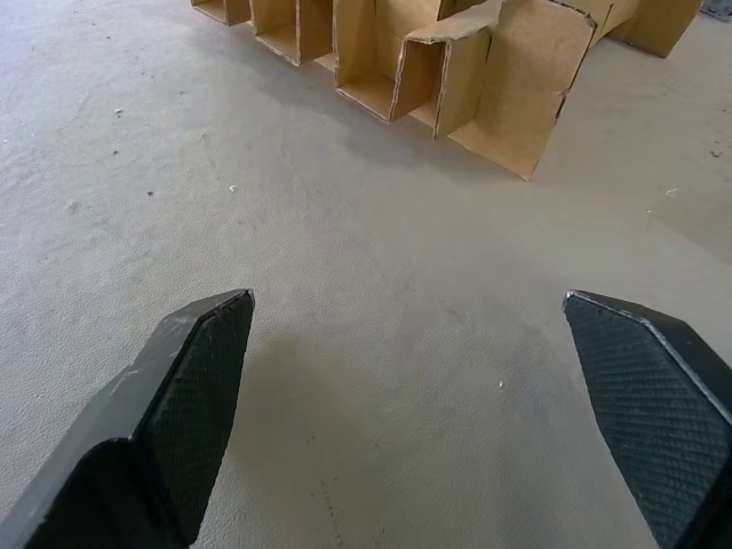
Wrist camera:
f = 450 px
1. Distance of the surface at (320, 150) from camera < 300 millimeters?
yep
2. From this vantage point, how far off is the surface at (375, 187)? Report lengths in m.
Depth: 0.145 meters.
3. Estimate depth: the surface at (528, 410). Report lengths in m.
About 0.101 meters from the camera.
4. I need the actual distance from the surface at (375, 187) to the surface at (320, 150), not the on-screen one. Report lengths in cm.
Around 2.6 centimeters.
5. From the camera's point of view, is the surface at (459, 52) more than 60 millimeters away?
yep
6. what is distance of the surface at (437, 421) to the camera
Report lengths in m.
The surface at (437, 421) sits about 0.099 meters away.
